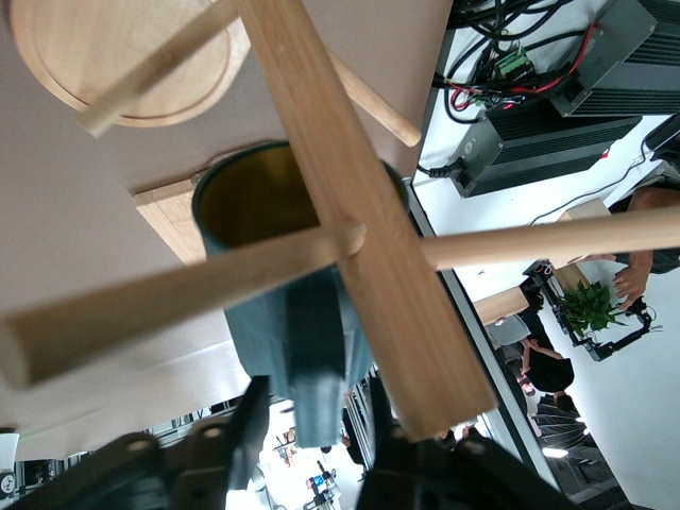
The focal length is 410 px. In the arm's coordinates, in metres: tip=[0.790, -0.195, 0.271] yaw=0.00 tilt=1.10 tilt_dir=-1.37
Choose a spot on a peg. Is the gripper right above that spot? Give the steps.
Peg: at (181, 292)
Spot straight below the gripper: (179, 12)
Error right in the picture ≈ -0.013 m
Error up in the picture ≈ 0.099 m (measured in the arm's xy plane; from this camera angle, the point appears below the landing spot)
Picture right, in the arm's axes = (cos(yaw), sin(yaw)) = (cos(0.00), sin(0.00)) = (1.000, 0.000)
Picture up, in the arm's axes = (-sin(yaw), cos(yaw)) = (0.000, 1.000)
Move = error right · picture right + error up · picture up = -0.013 · (1.000, 0.000) + 0.099 · (0.000, 1.000) = (-0.013, 0.099) m
Target = tip + move = (0.790, -0.195) + (-0.013, 0.099) = (0.777, -0.096) m
Length of the move = √((-0.013)² + 0.099²) = 0.100 m
Lined up (within 0.02 m)? 0.100 ≥ 0.02, so no
